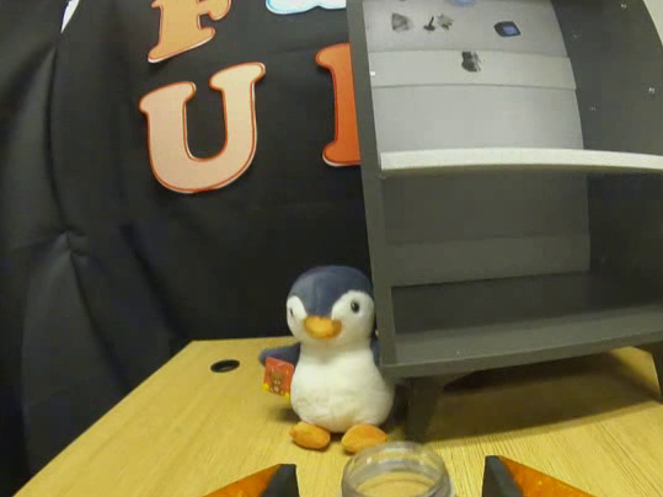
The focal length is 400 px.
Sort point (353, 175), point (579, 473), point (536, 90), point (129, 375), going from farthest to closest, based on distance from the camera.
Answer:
point (129, 375)
point (353, 175)
point (536, 90)
point (579, 473)

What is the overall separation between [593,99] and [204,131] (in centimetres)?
78.8

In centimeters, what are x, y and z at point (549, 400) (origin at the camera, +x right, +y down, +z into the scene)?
(28.3, 22.2, 42.0)

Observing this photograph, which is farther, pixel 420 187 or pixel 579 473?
pixel 420 187

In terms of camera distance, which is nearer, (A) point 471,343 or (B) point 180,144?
(A) point 471,343

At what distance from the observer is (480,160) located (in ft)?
1.040

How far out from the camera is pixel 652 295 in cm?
38.6

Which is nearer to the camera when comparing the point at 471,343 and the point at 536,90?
the point at 471,343

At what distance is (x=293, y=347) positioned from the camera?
18.35 inches

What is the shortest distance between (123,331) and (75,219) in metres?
0.352

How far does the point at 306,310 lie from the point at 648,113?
51.8 cm

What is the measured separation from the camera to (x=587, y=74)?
1.641ft

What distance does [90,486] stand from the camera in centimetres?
32.6

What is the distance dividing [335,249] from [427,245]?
0.261m

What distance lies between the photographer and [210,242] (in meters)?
0.867

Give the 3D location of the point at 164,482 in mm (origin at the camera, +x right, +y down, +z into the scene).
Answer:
(-207, 295, 349)

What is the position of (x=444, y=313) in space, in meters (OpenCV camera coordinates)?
(0.140, 0.090, 0.465)

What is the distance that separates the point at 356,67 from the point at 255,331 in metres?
0.730

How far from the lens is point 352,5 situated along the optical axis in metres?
0.306

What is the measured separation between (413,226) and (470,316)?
0.214 m

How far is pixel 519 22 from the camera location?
1.844ft

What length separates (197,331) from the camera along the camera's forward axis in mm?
921

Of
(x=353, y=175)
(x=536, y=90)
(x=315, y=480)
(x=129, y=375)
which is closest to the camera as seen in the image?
(x=315, y=480)
